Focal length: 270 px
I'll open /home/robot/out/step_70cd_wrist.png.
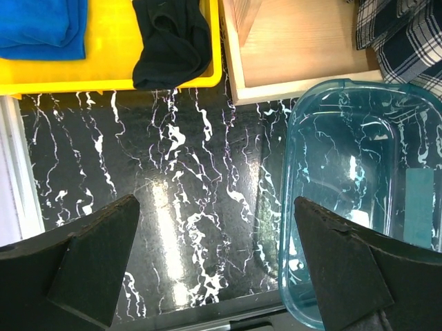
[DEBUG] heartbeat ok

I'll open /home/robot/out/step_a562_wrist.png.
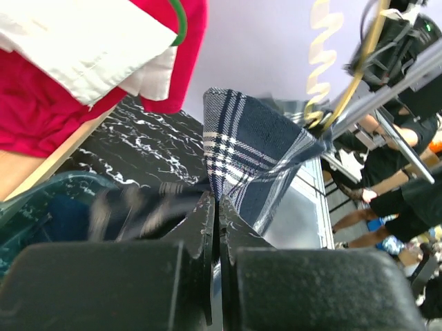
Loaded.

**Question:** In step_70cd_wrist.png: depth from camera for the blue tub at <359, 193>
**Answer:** about 47 cm

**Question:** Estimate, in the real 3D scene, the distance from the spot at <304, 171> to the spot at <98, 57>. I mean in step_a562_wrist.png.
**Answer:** about 105 cm

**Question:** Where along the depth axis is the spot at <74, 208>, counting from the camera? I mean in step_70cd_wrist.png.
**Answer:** about 43 cm

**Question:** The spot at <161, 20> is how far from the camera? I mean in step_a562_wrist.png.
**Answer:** about 45 cm

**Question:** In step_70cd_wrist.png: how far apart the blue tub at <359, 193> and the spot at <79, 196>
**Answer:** about 48 cm

